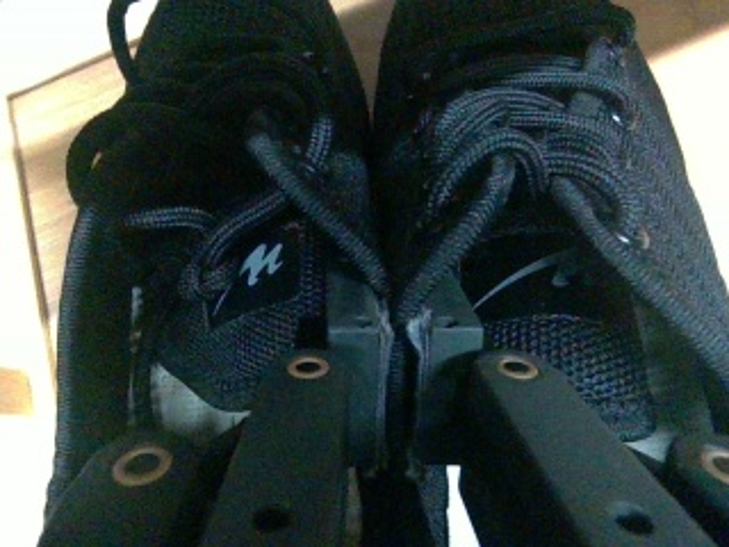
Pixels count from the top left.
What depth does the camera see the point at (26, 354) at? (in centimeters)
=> 19.6 cm
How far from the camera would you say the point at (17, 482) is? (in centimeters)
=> 18.8 cm
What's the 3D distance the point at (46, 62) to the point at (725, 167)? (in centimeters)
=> 32.2 cm
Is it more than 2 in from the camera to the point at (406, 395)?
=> Yes
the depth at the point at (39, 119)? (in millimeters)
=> 240 mm
